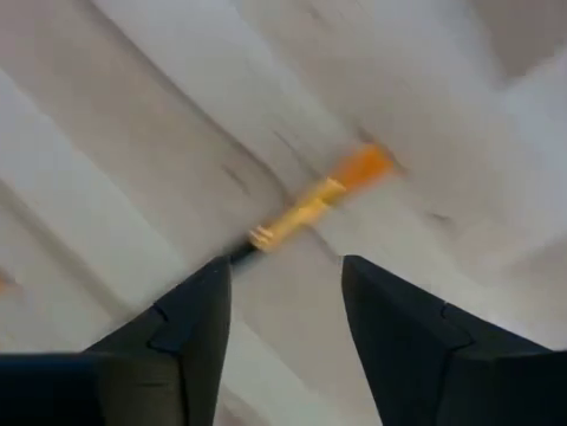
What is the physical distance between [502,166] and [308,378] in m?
0.12

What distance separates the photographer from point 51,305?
19.7cm

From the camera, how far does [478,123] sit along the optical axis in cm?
13.3

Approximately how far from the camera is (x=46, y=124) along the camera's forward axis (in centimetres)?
16.1

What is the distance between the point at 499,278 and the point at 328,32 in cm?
11.0

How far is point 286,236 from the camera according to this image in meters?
0.16

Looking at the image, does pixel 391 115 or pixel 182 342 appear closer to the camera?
pixel 182 342

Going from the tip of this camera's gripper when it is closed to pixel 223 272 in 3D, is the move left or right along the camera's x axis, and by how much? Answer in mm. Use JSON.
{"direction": "left", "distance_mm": 18}

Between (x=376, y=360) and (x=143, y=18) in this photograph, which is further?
(x=143, y=18)

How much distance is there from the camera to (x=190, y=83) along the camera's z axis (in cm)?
14.4

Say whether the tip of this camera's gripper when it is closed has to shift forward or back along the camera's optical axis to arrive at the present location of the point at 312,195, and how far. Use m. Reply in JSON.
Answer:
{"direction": "forward", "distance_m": 0.041}

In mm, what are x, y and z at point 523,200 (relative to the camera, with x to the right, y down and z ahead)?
(84, -4, 139)

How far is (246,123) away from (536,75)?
0.10m

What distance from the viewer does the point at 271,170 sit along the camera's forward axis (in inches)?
5.94

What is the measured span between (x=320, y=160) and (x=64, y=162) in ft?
0.37

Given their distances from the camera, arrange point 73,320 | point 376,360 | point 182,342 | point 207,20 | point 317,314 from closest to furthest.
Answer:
point 182,342, point 376,360, point 207,20, point 317,314, point 73,320

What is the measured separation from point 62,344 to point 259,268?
0.13 meters

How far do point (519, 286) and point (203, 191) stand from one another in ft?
0.42

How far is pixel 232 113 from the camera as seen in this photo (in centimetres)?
14.6

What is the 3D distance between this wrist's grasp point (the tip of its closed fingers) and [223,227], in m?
0.06

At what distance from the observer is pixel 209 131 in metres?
0.15

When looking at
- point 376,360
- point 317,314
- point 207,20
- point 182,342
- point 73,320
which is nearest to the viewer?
point 182,342

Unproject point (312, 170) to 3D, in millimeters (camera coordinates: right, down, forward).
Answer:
(11, -16, 148)

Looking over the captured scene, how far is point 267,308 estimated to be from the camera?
173 millimetres

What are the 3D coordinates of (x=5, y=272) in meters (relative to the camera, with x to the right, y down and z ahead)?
(-0.148, 0.032, 0.195)

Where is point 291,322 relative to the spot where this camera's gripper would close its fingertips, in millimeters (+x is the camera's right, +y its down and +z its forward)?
(0, 31, 63)
